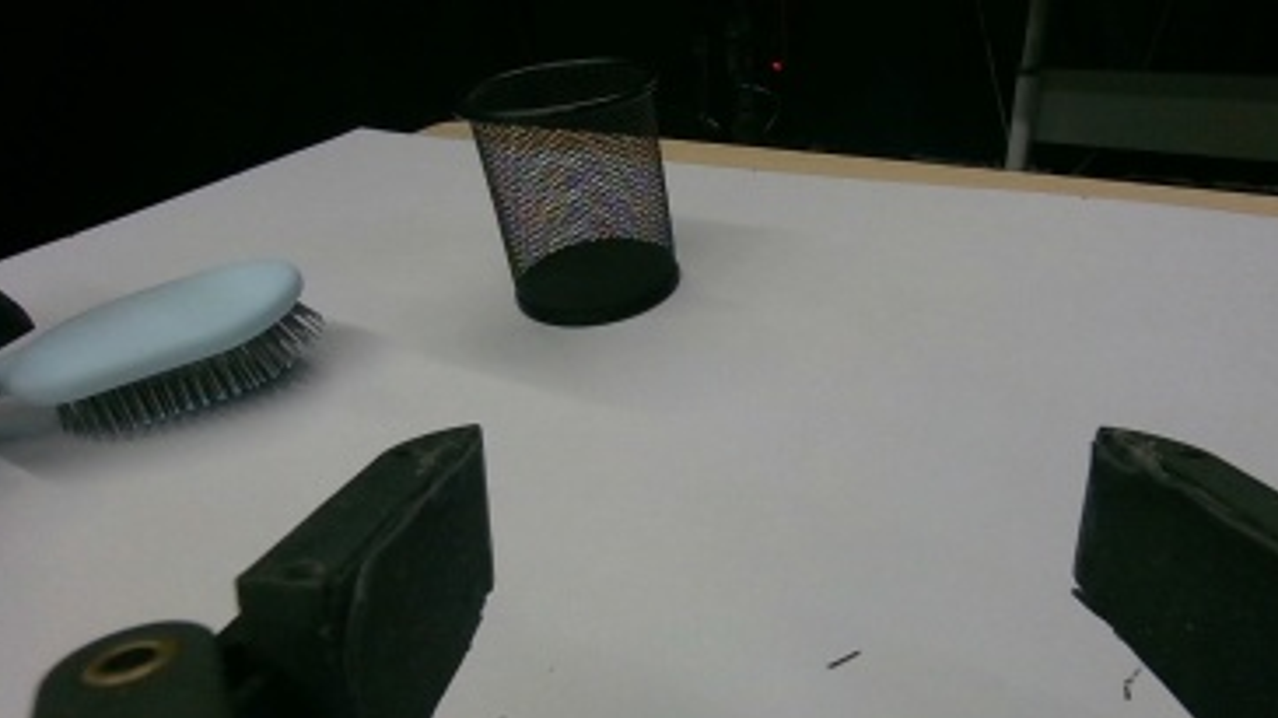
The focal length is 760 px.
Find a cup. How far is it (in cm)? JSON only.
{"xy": [561, 117], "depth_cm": 29.7}
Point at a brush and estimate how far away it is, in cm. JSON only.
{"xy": [190, 341], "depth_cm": 30.1}
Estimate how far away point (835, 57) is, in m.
1.788
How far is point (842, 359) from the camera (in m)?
0.315
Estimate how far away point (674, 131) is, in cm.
179.5
